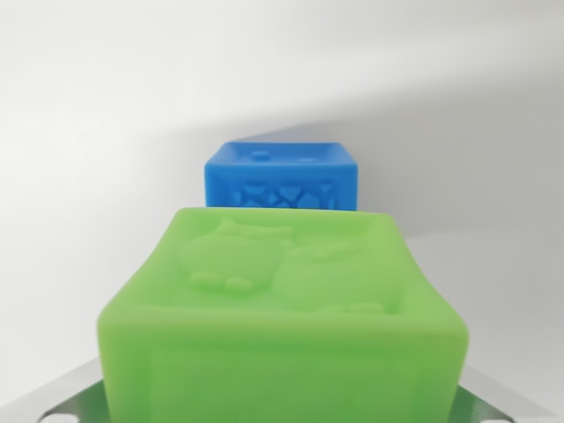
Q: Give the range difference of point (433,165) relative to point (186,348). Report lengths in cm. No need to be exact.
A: About 13 centimeters
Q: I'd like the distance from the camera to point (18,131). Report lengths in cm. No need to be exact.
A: About 20 centimeters
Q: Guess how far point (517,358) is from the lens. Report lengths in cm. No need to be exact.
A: About 23 centimeters
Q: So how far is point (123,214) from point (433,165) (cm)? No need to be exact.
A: About 14 centimeters
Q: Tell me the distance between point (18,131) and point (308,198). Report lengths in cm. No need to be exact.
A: About 14 centimeters
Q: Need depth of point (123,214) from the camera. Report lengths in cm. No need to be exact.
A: About 21 centimeters
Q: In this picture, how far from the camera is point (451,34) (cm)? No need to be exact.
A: About 19 centimeters
